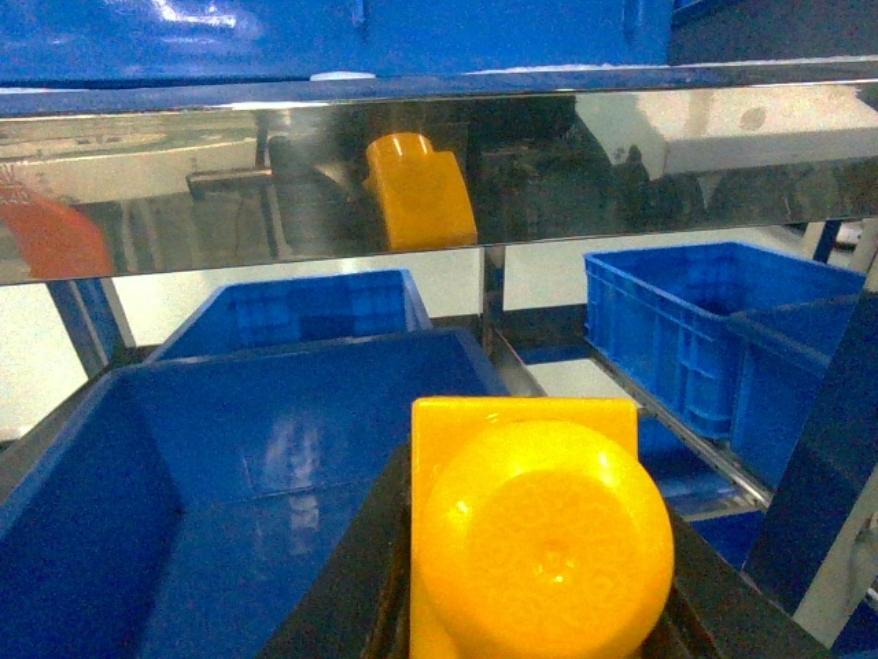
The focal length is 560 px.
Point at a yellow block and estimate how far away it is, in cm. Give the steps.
Pixel: (538, 542)
Endpoints: (413, 528), (670, 528)
Apparent size = 670 - 413 = 257 px
Real size ~ 3.0 cm
Distance from the camera = focal length * real size / apparent size = 560 * 3.0 / 257 = 6.5 cm
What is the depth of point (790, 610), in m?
0.29
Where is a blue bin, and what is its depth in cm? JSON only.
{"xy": [262, 455], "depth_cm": 58.7}
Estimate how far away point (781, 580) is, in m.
0.29
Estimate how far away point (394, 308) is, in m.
0.98
